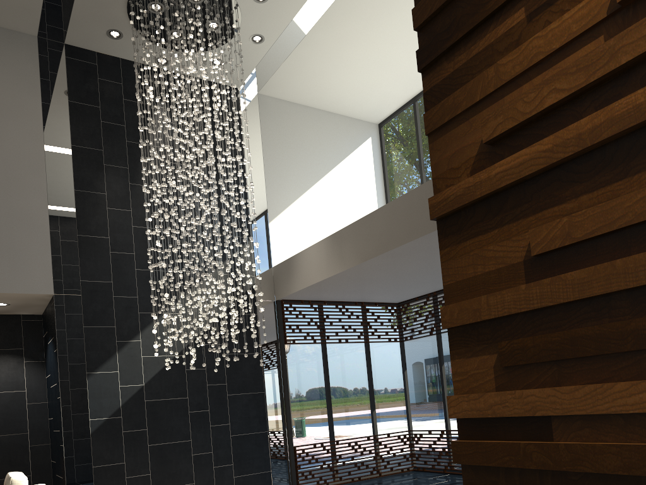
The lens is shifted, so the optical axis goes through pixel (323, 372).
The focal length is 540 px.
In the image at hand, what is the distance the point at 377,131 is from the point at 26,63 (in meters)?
5.34

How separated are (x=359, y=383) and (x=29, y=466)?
15.8 ft

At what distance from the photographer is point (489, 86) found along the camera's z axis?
3.35 ft

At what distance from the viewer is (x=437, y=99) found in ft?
3.75

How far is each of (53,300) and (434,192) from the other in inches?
245

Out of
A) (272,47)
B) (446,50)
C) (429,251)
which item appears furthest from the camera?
(272,47)

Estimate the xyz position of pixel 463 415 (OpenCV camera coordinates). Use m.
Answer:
(0.28, 0.08, 1.09)

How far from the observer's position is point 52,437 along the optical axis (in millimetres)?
7155

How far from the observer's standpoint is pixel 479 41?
1047 mm

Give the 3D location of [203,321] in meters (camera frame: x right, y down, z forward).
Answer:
(-1.61, -0.70, 7.34)

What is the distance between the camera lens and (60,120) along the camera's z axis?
260 inches

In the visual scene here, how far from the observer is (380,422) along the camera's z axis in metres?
8.80

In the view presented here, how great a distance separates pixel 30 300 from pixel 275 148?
411 cm

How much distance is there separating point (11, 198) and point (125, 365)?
2268 millimetres

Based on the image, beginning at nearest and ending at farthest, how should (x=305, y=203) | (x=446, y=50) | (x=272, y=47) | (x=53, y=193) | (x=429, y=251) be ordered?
(x=446, y=50)
(x=429, y=251)
(x=53, y=193)
(x=272, y=47)
(x=305, y=203)

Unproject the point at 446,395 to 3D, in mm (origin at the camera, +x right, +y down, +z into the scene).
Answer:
(1903, 333, 8349)

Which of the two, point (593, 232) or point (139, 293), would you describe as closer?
point (593, 232)

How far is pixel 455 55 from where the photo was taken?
3.60ft

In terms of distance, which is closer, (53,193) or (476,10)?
(476,10)

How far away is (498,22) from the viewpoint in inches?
39.7

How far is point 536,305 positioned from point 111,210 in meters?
6.87

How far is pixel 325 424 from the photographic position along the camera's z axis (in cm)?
823

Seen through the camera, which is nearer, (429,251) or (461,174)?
(461,174)
